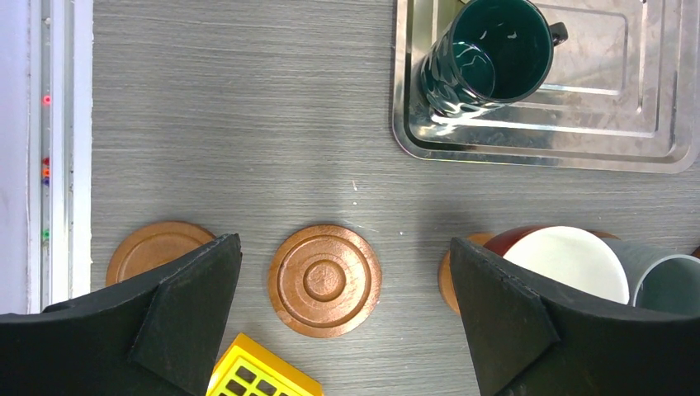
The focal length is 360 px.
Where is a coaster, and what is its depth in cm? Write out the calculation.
Location: (324, 276)
Endpoints: (268, 281), (380, 281)
Size in the image = 380 - 268 = 112 px
Actual size ≈ 10.8 cm
Depth = focal length * actual size / size in the image = 360 * 10.8 / 112 = 34.7 cm
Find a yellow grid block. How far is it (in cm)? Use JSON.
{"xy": [251, 373], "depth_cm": 31.3}
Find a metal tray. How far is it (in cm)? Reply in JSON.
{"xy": [606, 119], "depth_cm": 38.7}
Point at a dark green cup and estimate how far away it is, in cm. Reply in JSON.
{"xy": [487, 62], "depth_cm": 35.6}
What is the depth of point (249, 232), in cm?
34.2
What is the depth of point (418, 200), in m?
0.363
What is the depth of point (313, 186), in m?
0.349
